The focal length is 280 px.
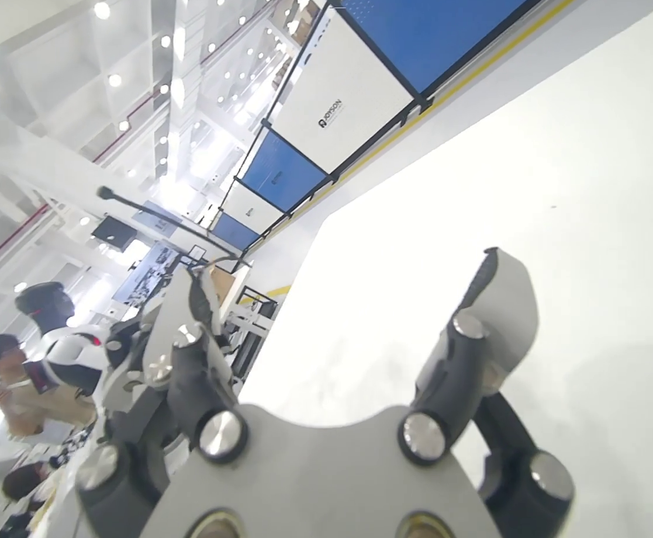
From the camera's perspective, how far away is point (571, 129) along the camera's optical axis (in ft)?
0.843

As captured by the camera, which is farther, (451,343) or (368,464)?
(451,343)

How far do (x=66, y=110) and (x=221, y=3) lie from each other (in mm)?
3155

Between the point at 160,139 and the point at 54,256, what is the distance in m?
2.890

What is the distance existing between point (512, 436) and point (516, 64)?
2.083 meters

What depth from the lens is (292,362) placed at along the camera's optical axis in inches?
19.25

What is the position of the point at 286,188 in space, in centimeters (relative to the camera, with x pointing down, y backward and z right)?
(-114.3, -367.8, -52.6)

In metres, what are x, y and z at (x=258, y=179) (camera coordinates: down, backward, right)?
(-1.306, -3.762, -0.946)

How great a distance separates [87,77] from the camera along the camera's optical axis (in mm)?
3938

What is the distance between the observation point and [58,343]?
128.2 cm

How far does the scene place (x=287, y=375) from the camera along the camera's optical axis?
0.476m

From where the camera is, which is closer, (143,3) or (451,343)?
(451,343)

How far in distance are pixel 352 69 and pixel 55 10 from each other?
3.835 metres

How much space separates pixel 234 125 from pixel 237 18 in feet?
6.356

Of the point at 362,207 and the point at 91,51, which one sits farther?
the point at 91,51

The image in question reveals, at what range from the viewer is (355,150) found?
9.011 feet

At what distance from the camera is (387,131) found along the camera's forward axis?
2.459m

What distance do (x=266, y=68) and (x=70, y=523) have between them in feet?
22.011

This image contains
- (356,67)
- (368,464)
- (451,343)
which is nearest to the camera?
(368,464)

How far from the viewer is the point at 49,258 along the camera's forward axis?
451.5 centimetres

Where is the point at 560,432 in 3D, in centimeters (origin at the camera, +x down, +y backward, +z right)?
(10.0, -16.4, 14.5)

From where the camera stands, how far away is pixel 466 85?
1731 mm

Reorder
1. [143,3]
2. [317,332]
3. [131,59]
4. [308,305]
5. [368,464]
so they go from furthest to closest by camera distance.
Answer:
1. [131,59]
2. [143,3]
3. [308,305]
4. [317,332]
5. [368,464]
